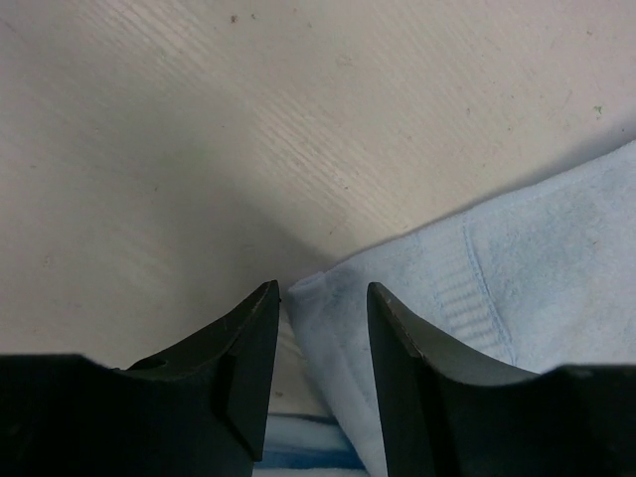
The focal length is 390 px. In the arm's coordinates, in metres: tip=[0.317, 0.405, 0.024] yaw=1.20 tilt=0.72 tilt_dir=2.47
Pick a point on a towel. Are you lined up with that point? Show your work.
Towel: pixel (527, 275)
Where the gripper would land if lowered straight down: (316, 284)
Error right in the picture: about 0.103 m
Error up in the picture: about -0.004 m
Picture right, in the arm's axes = (cos(yaw), sin(yaw)) = (cos(1.20), sin(1.20)) = (0.362, 0.932)
Picture up, in the arm's axes = (-sin(yaw), cos(yaw)) = (-0.932, 0.362)
Move = error right * picture right + error up * picture up = 0.103 * (0.362, 0.932) + (-0.004) * (-0.932, 0.362) = (0.041, 0.095) m
Goal = tip + move = (0.317, 0.405) + (0.041, 0.095) = (0.358, 0.500) m
Length of the move = sqrt(0.041^2 + 0.095^2) = 0.103 m
Lined up (within 0.02 m)? 0.103 >= 0.02, so no
